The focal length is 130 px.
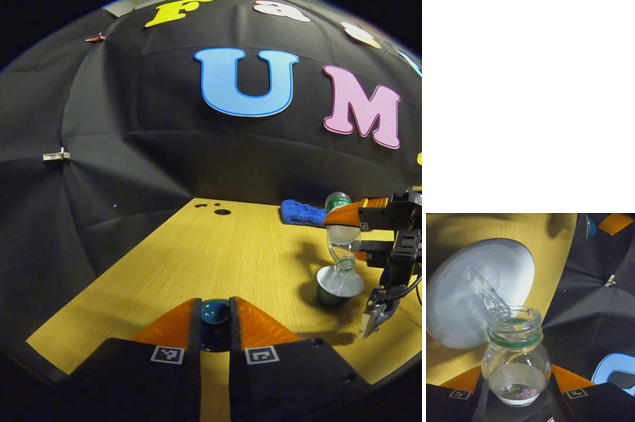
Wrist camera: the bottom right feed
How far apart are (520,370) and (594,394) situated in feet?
0.20

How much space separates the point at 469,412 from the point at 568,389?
0.07m

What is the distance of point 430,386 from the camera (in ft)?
0.20

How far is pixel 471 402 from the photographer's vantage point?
0.06 m

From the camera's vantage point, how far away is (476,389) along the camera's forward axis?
0.261ft

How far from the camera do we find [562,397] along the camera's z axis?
0.07 meters

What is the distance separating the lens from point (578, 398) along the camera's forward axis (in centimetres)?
6.6

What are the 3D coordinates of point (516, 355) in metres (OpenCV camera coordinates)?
(-0.010, 0.031, 0.091)

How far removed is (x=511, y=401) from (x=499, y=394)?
1.5 cm

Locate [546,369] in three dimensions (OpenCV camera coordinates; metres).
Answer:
(0.015, 0.050, 0.103)

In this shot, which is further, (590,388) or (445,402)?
(590,388)

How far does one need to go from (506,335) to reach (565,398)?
0.07 metres

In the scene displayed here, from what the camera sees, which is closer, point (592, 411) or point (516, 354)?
point (592, 411)

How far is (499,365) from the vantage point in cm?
9.2

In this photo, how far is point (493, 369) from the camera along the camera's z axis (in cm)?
9.3

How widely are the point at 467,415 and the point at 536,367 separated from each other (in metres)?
0.07

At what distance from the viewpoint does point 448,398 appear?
2.16 inches

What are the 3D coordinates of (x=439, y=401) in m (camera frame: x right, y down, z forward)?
(-0.056, 0.059, 0.049)

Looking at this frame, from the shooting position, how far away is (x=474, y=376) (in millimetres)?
99

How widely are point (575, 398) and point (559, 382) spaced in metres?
0.03

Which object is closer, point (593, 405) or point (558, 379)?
point (593, 405)
